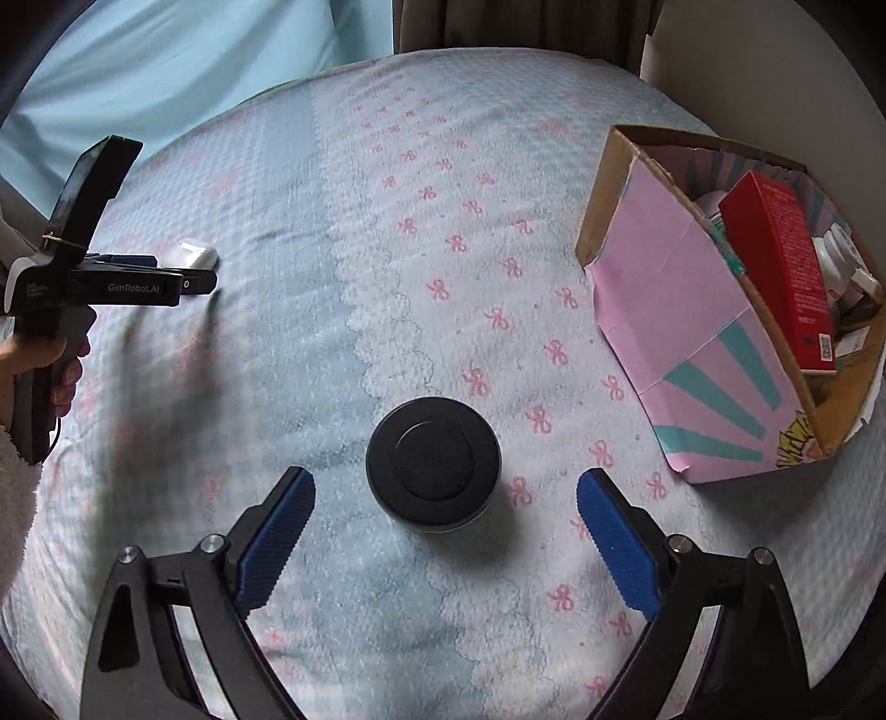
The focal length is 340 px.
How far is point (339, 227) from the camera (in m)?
0.231
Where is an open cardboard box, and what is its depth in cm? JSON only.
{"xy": [670, 310], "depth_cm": 12.8}
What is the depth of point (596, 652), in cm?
12.0
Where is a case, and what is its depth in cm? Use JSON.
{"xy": [197, 255], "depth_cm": 22.0}
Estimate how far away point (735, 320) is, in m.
0.092
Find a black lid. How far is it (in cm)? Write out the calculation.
Pixel: (433, 463)
Edge pixels: (372, 433), (493, 491)
Size in pixels = √((493 - 372)² + (491 - 433)²) = 134 px
Real size ≈ 5.4 cm
Depth = focal length × real size / size in pixels = 340 × 5.4 / 134 = 13.7 cm
